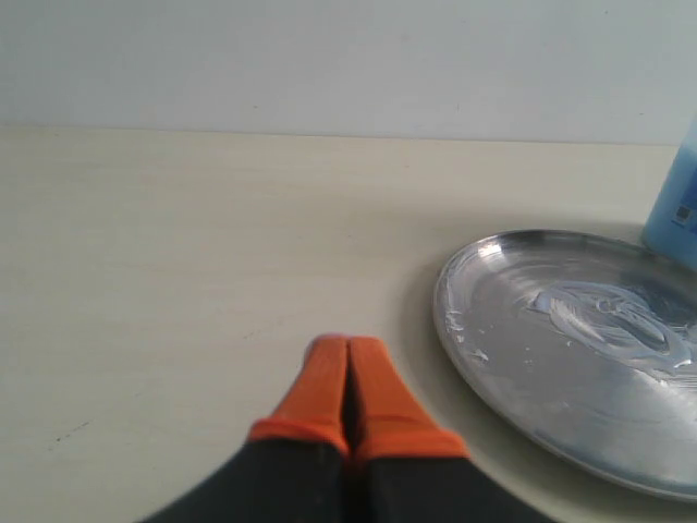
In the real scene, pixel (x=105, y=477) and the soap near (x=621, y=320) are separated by 13.9 in, point to point.
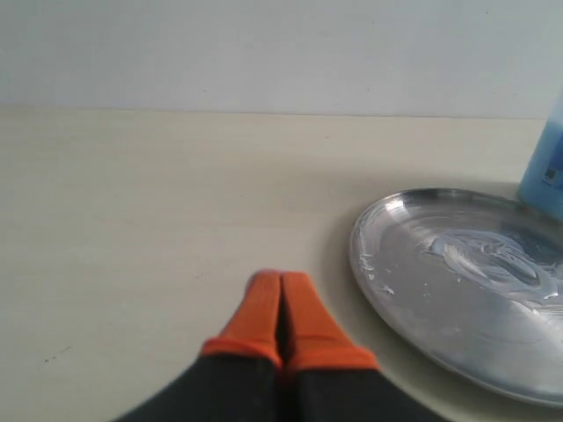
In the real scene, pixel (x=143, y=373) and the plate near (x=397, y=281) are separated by 8.2 in, point to point.
